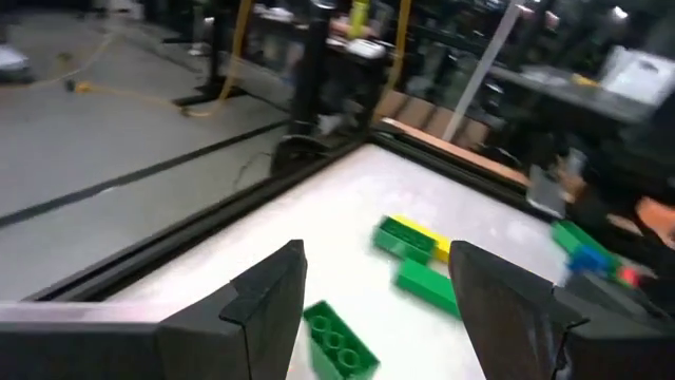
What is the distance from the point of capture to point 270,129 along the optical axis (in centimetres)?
267.9

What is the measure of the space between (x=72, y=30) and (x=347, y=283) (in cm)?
456.7

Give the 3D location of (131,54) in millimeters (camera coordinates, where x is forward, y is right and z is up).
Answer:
(3334, -2060, 1380)

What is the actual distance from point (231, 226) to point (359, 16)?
2208 millimetres

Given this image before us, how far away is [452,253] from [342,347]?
0.17 meters

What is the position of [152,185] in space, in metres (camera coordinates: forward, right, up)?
(1.764, -0.975, 0.048)

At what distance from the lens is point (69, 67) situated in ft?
9.04

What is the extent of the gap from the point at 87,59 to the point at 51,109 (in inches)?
43.32

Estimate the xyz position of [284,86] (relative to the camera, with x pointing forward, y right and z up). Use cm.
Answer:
(357.7, -58.8, 113.6)

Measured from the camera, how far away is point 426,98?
10.867 feet

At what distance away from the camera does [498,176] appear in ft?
1.88

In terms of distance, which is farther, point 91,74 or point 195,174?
point 91,74

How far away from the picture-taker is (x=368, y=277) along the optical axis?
335 mm

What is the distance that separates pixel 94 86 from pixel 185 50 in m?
1.48

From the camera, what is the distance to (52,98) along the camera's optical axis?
2265 mm

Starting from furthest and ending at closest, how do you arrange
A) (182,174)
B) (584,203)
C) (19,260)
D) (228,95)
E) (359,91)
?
(228,95) → (359,91) → (182,174) → (19,260) → (584,203)

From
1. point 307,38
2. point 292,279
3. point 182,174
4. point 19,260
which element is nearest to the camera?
point 292,279

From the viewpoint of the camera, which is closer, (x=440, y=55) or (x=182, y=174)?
(x=182, y=174)

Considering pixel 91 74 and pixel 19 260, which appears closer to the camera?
pixel 19 260

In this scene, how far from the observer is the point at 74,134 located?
1984mm

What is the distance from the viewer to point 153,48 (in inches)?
143.72

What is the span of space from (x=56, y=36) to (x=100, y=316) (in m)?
4.32

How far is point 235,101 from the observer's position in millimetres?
2955
